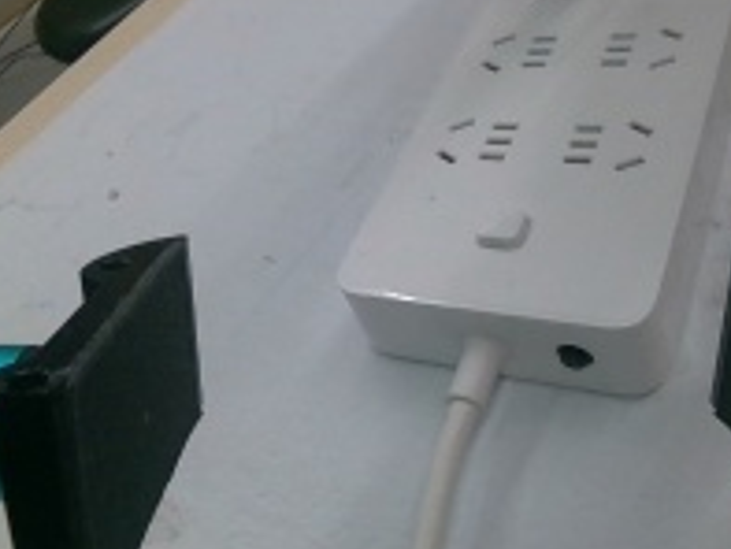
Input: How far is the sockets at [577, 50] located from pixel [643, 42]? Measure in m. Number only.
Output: 0.020
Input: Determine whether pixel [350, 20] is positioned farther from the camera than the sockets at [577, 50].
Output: yes
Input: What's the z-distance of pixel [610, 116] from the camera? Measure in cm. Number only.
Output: 22.5
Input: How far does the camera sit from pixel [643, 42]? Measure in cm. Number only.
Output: 24.1
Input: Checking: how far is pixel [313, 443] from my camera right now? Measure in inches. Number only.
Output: 8.9
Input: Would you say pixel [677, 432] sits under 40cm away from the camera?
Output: yes
